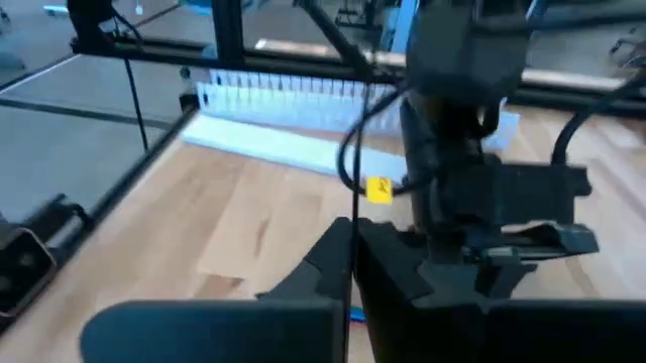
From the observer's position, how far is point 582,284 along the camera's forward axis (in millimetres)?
266

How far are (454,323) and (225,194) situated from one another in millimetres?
296

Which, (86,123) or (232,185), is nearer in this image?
(232,185)

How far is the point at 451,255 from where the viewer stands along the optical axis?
208mm

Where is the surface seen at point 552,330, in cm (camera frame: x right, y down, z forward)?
(2.5, 1.6, 3.5)

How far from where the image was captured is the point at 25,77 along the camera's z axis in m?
2.343

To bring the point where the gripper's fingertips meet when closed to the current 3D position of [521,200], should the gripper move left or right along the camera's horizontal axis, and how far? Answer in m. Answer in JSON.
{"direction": "right", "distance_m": 0.102}

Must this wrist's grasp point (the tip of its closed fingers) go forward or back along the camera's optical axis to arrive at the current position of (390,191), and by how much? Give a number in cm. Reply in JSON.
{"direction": "forward", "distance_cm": 8.8}

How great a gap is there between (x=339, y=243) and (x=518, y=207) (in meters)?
0.143

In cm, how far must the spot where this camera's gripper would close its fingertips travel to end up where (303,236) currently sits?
17.8

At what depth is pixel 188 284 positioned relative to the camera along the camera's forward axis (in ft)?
0.780

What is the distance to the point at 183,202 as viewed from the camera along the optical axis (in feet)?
0.995

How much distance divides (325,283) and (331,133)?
1.180 feet

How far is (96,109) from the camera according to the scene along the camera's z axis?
2096mm

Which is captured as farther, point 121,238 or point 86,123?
point 86,123

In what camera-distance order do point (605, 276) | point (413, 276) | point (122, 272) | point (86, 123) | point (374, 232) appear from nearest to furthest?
point (413, 276) → point (374, 232) → point (122, 272) → point (605, 276) → point (86, 123)

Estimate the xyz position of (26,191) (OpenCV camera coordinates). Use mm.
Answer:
(-1357, 45, 1499)

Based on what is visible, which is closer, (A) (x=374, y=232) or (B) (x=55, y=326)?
(A) (x=374, y=232)

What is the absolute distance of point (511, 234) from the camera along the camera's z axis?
8.29 inches

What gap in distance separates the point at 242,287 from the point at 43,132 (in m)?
2.266

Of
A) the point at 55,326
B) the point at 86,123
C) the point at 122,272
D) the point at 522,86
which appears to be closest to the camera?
the point at 55,326

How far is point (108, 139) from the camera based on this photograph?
1857 millimetres

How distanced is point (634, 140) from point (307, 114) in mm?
471

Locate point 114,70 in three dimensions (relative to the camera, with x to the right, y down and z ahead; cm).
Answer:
(-163.3, -88.4, 257.6)

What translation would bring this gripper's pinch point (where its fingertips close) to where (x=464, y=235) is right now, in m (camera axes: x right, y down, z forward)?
(0.079, 0.015, 0.092)

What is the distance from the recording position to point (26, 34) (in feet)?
9.310

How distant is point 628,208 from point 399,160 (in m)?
0.245
